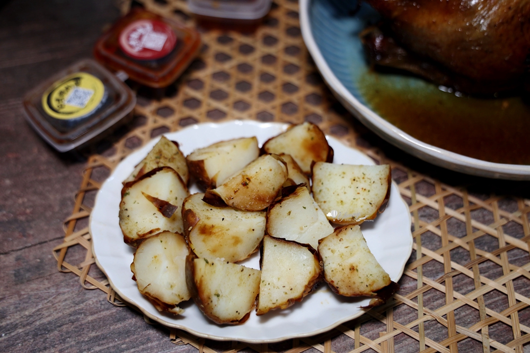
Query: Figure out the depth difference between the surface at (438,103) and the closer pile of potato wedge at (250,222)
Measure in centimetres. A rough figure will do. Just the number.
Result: 11
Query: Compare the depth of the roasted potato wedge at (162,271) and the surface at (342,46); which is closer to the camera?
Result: roasted potato wedge at (162,271)
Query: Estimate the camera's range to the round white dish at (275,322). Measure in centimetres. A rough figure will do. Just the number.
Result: 34
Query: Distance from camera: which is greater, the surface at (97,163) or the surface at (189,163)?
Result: surface at (97,163)
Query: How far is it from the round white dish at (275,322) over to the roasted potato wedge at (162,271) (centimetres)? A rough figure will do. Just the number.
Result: 7
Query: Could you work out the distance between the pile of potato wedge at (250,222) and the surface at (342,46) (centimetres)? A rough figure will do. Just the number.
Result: 22
